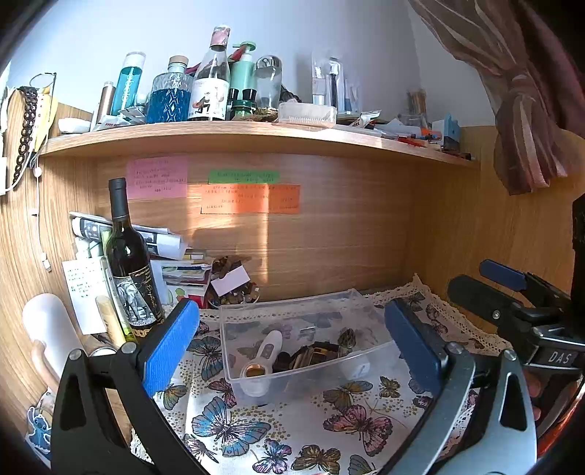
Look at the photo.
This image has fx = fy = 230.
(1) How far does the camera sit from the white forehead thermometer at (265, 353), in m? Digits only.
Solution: 0.307
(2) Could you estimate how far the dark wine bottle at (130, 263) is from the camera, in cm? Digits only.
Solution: 24.6
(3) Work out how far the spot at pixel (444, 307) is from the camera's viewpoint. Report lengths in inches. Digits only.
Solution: 16.2
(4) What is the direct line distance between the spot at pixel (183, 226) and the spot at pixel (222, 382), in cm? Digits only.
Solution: 31.0
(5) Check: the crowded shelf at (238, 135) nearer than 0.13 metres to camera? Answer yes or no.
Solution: No.
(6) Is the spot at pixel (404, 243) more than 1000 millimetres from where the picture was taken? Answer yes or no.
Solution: No.
